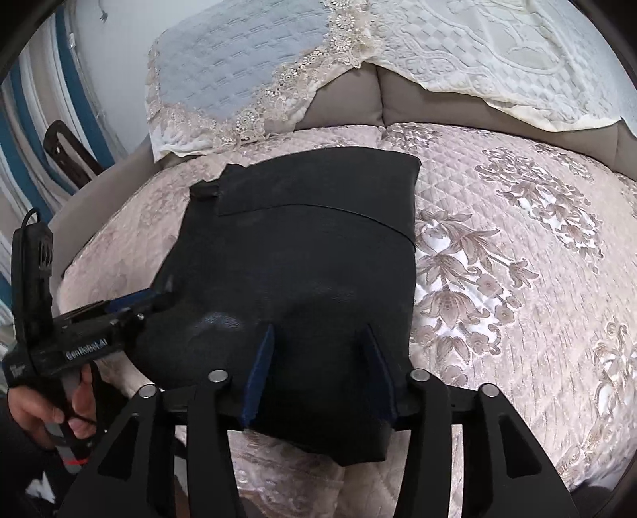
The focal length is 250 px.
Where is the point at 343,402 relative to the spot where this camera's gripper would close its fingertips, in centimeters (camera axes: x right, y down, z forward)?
(1.1, 2.6, -2.8)

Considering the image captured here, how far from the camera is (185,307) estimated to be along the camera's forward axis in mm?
150

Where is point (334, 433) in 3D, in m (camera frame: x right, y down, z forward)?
(0.008, 0.077, 0.094)

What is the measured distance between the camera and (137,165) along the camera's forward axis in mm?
586

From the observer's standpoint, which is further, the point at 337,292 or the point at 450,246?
the point at 450,246

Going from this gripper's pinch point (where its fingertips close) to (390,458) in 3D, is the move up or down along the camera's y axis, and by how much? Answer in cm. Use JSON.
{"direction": "down", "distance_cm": 7.3}

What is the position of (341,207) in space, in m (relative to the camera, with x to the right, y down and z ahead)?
(0.018, -0.043, 0.173)

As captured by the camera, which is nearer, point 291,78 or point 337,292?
point 337,292

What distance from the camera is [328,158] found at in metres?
0.204

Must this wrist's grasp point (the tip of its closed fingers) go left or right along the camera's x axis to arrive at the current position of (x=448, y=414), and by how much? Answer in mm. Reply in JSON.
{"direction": "right", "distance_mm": 37}

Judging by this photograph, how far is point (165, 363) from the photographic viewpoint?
124 millimetres

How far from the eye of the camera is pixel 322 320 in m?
0.127

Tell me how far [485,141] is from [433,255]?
1.107 feet

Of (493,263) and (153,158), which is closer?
(493,263)

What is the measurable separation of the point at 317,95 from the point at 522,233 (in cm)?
47.9

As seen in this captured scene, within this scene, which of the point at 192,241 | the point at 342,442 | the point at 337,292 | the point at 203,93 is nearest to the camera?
the point at 342,442

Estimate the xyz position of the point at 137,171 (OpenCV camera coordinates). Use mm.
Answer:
(-573, -306, 591)

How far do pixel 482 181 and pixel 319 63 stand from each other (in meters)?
0.412

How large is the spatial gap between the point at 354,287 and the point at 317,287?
21 millimetres

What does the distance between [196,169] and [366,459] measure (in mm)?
614

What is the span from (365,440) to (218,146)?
662 millimetres

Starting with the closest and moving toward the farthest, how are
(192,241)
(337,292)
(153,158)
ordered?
1. (337,292)
2. (192,241)
3. (153,158)

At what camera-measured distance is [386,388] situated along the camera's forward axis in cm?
7.2

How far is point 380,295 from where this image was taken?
14.2 centimetres

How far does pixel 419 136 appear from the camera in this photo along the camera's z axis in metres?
0.390

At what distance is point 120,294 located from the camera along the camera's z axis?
0.815ft

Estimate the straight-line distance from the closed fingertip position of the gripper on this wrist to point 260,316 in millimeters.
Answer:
33
